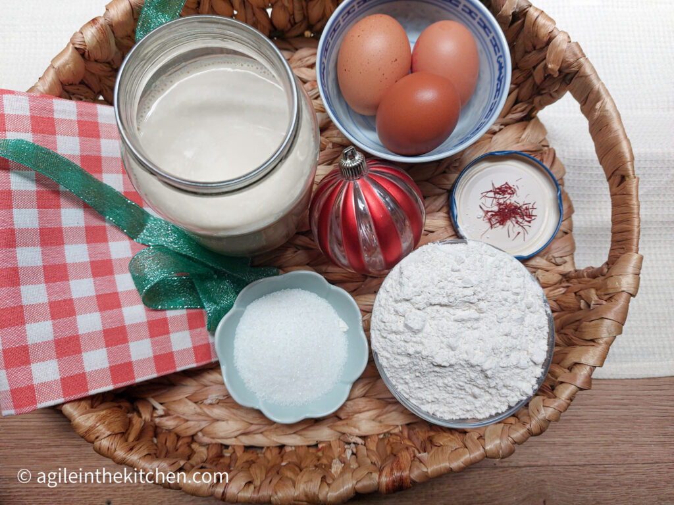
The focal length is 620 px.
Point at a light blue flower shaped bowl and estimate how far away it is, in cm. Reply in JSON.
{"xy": [353, 345], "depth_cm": 38.3}
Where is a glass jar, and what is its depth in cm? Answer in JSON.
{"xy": [240, 195], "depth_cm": 29.6}
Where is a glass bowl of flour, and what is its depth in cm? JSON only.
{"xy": [461, 333], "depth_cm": 33.4}
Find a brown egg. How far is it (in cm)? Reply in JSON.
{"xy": [372, 61], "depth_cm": 35.5}
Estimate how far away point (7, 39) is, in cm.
43.6
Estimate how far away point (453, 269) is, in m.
0.337
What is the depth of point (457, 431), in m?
0.366
